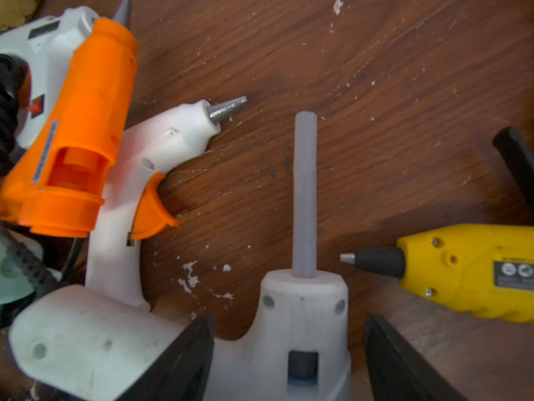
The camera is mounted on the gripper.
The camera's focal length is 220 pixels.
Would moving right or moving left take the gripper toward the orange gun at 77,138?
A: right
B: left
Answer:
B
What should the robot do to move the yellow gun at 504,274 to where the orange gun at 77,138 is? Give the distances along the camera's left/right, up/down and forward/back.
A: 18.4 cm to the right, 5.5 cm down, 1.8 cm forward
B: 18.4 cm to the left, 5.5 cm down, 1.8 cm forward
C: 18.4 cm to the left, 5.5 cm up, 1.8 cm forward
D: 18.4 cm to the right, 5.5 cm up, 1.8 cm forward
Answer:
C
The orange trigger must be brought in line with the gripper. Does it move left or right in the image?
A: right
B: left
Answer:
A
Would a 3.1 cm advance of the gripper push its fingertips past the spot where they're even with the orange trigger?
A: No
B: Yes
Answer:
A
